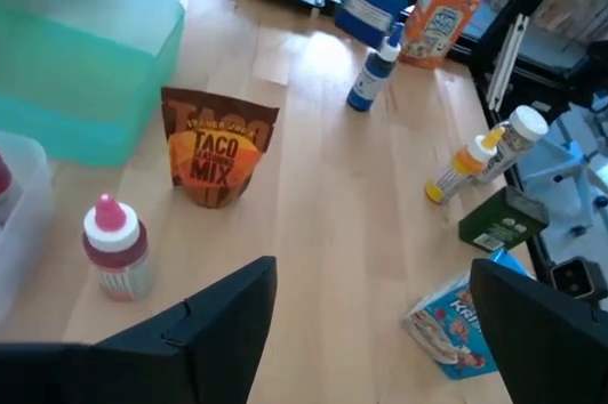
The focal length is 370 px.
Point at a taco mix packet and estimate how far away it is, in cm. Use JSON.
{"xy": [218, 126], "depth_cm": 27.3}
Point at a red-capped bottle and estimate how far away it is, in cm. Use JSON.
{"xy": [114, 232], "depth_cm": 21.0}
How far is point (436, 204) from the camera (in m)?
0.455
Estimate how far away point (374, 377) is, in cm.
31.8
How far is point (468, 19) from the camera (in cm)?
54.7
